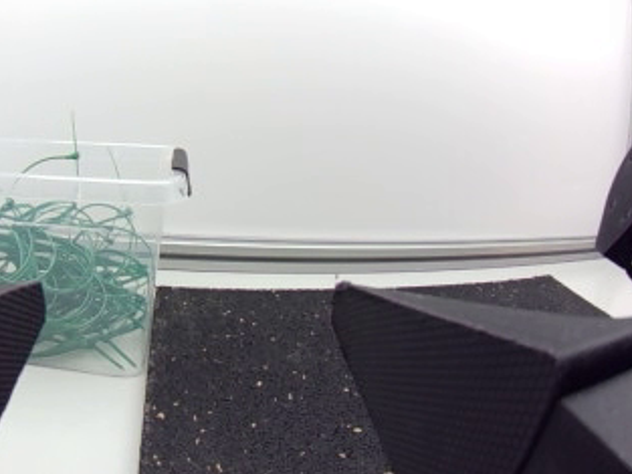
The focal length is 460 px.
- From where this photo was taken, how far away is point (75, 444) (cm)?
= 26.5
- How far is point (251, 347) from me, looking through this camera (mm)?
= 417
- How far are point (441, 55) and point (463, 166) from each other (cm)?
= 17.9
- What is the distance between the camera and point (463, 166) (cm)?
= 72.3
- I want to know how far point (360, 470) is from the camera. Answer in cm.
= 28.7
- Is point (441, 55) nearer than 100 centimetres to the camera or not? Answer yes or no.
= Yes
